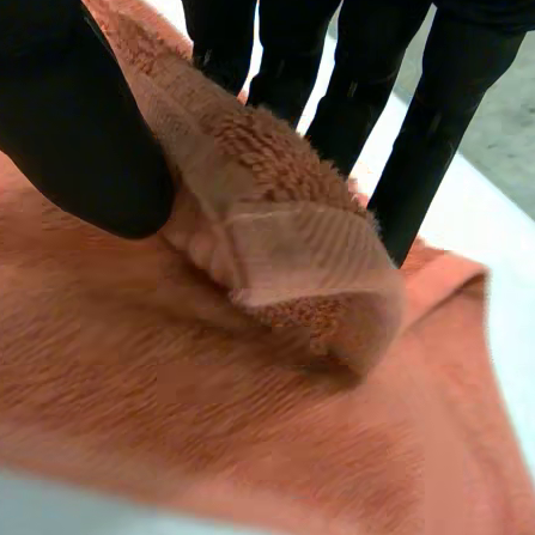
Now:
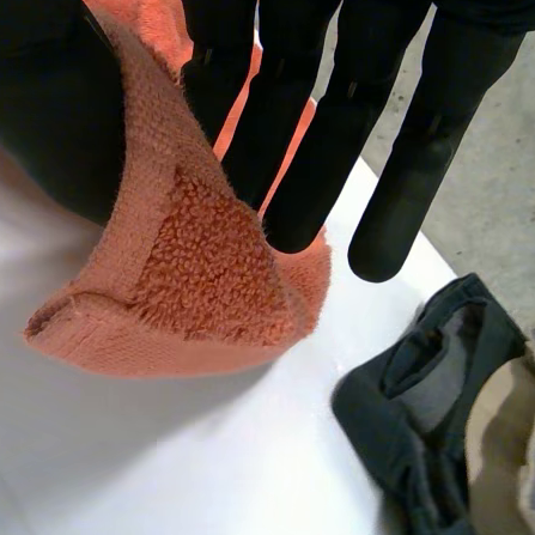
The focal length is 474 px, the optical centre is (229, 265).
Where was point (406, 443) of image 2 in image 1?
out of view
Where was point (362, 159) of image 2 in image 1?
[490, 182]
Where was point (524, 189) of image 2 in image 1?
out of view
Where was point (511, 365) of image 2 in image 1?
out of view
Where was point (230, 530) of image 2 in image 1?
out of view
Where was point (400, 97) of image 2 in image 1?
[532, 109]
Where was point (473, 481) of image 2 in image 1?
out of view
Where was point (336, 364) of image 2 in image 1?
out of view
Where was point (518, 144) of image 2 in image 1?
out of view
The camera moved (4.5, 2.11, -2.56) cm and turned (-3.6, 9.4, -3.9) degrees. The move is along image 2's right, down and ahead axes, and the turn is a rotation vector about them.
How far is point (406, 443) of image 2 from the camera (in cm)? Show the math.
Same point in image 1: out of view, so can't triangulate
Depth ≈ 21.7 cm
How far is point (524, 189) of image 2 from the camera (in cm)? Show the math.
Same point in image 1: out of view, so can't triangulate
Depth ≈ 51.2 cm
